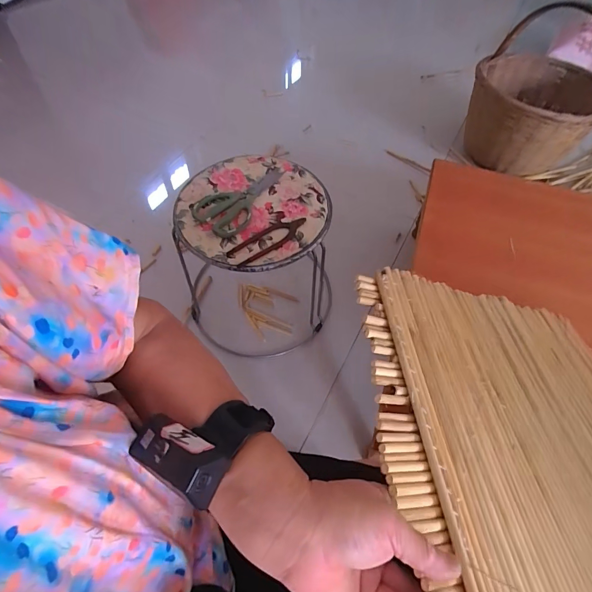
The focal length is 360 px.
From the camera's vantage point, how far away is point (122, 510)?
0.23 metres

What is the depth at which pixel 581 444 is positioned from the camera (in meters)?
0.41

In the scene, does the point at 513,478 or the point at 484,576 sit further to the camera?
the point at 513,478

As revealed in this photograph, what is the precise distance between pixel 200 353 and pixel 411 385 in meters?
0.19

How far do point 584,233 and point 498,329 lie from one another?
450 millimetres

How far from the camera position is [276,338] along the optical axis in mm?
872

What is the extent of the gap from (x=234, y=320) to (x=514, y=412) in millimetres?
780

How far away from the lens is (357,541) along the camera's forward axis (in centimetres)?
22.4

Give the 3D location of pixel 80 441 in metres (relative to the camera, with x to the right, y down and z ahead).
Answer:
(-0.127, 0.085, 0.219)

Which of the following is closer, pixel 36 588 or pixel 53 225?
pixel 36 588

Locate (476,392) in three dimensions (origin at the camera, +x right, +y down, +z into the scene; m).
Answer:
(0.187, 0.099, 0.371)

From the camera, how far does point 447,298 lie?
44.5 centimetres

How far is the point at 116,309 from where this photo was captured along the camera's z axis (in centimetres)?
28.5

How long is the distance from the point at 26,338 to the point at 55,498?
3.50 inches

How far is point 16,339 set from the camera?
8.12 inches

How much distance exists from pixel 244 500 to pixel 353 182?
1.20m

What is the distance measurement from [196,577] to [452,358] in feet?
1.02

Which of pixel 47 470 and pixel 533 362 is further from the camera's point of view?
pixel 533 362

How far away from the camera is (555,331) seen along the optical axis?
0.55m

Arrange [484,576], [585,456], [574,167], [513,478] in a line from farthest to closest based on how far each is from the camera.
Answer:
[574,167] → [585,456] → [513,478] → [484,576]

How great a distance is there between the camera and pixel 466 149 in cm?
125.7

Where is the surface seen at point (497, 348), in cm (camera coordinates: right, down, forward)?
(25.0, 6.3, 44.1)

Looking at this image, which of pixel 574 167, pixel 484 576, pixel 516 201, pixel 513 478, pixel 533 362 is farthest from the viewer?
pixel 574 167
